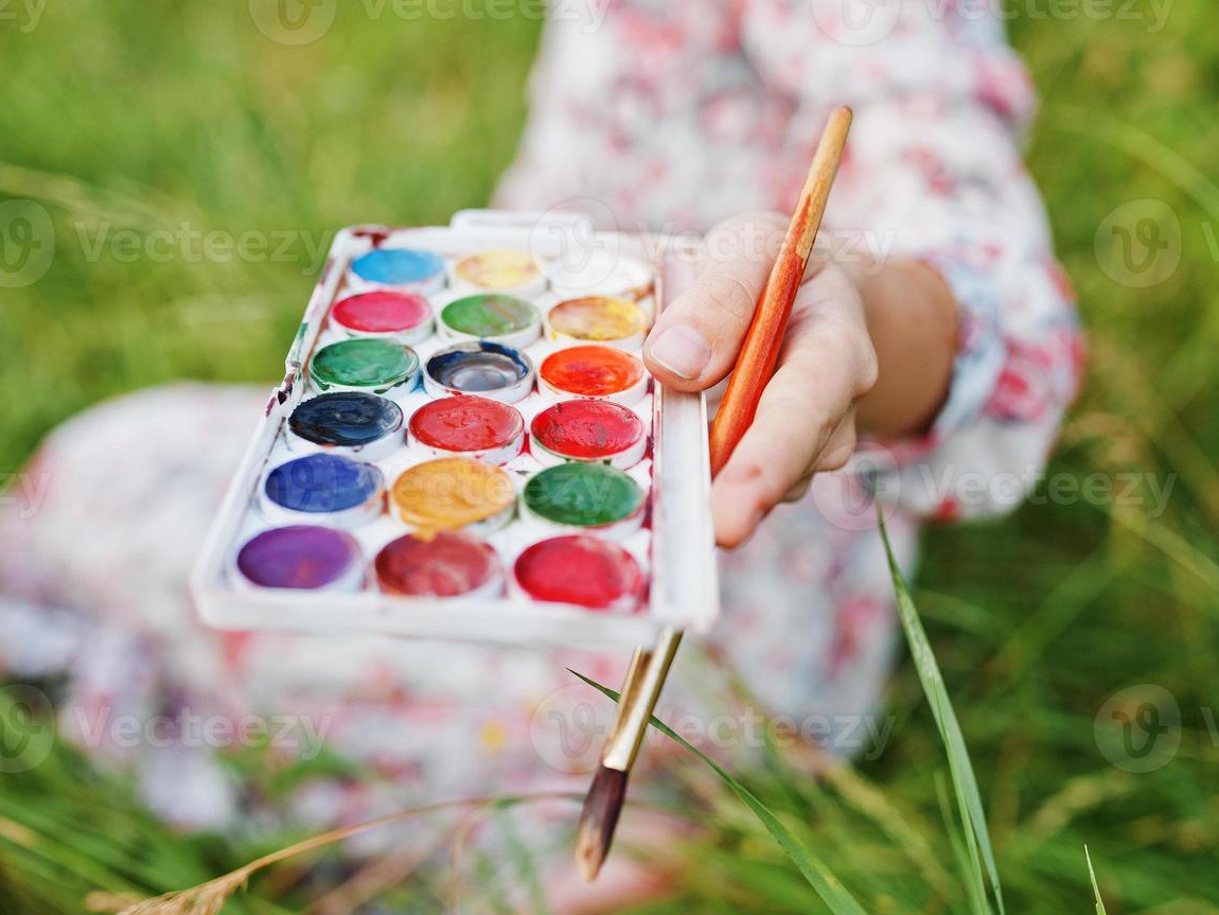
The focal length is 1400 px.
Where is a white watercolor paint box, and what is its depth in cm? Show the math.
Pixel: (506, 533)
Edge pixels: (192, 576), (703, 398)
Apparent span = sqrt((703 - 192)**2 + (576 - 398)**2) = 541 px
Real span ~ 11.6 cm
Distance from the camera = focal length * real span / apparent span = 1400 * 11.6 / 541 = 30.0 cm
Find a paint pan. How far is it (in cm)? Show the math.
Pixel: (579, 573)
Edge pixels: (514, 564), (643, 581)
Apparent span = sqrt((643 - 514)**2 + (581 - 564)**2) = 130 px
Real span ~ 2.7 cm
Distance from the camera = focal length * real span / apparent span = 1400 * 2.7 / 130 = 29.1 cm
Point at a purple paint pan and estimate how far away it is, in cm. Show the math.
Pixel: (301, 560)
Edge pixels: (237, 557), (363, 563)
Apparent span = sqrt((363 - 237)**2 + (563 - 557)**2) = 126 px
Real span ~ 2.5 cm
Distance from the camera = focal length * real span / apparent span = 1400 * 2.5 / 126 = 27.8 cm
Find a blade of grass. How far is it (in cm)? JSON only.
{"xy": [961, 795], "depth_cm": 31.1}
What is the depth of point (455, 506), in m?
0.303
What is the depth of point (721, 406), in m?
0.321
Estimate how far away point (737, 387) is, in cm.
31.8
